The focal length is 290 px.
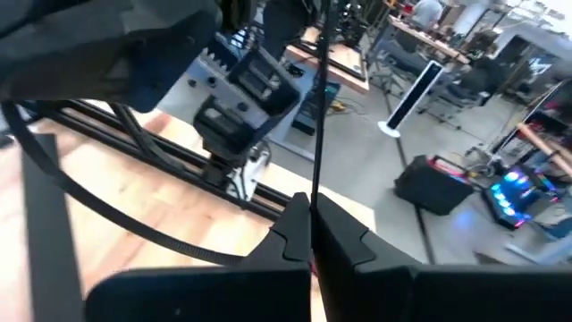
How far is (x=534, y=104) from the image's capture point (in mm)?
3057

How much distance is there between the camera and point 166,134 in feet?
2.214

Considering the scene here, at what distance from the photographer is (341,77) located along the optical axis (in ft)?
6.175

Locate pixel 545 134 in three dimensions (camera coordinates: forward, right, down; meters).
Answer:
(2.916, 2.661, -0.245)

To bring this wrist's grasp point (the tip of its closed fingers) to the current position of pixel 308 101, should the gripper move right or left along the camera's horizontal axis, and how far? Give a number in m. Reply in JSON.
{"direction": "right", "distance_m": 0.195}

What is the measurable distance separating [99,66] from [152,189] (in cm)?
50.5

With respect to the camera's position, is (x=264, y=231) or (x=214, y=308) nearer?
(x=214, y=308)

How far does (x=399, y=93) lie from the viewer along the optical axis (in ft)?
14.886

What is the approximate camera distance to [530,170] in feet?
9.354

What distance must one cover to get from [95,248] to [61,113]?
1.057ft

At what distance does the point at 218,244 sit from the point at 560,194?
3.417 meters

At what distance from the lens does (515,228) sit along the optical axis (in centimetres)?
289.2

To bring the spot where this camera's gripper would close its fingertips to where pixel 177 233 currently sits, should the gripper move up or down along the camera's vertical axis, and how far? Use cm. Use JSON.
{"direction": "down", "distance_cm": 11.3}

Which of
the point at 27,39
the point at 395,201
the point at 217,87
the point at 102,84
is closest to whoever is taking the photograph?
the point at 27,39

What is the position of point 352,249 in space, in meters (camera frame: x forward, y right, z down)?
(0.065, 0.015, 0.021)

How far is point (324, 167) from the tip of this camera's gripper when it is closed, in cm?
229.2

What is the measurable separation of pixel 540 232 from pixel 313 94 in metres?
2.899

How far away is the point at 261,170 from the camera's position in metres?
0.684

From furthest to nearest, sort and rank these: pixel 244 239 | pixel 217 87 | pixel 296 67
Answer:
pixel 296 67 → pixel 244 239 → pixel 217 87

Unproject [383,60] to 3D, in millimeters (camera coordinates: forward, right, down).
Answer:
(4402, 1512, -1506)

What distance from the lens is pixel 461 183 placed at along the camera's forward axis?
2306 mm

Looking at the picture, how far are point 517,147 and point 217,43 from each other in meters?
4.386

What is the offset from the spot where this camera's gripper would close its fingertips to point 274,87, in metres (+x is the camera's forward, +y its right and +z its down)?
(0.047, -0.016, -0.057)

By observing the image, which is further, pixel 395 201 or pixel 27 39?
pixel 395 201

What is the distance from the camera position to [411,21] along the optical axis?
430.7 centimetres

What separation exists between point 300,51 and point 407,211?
5.086 ft
